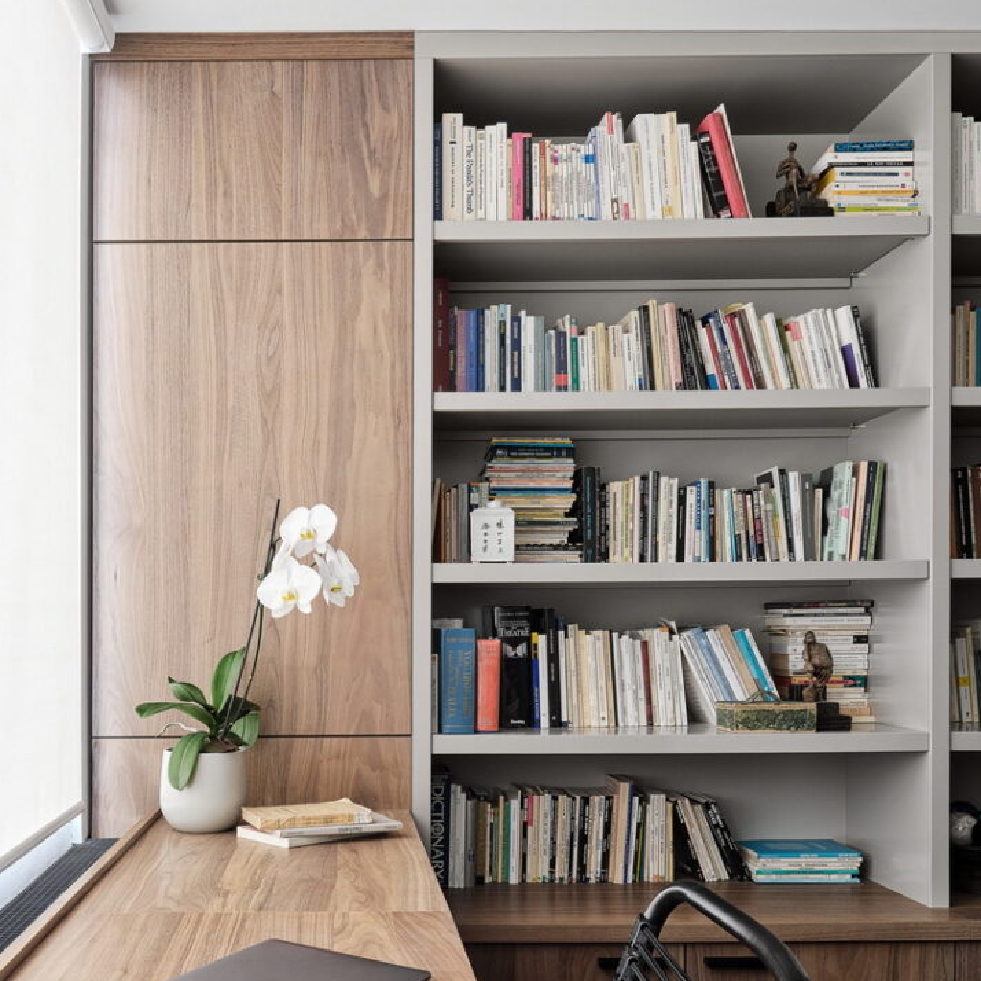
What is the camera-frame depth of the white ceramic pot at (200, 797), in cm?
216.0
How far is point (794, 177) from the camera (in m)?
2.480
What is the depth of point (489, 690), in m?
2.420
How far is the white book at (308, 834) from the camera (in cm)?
209.2
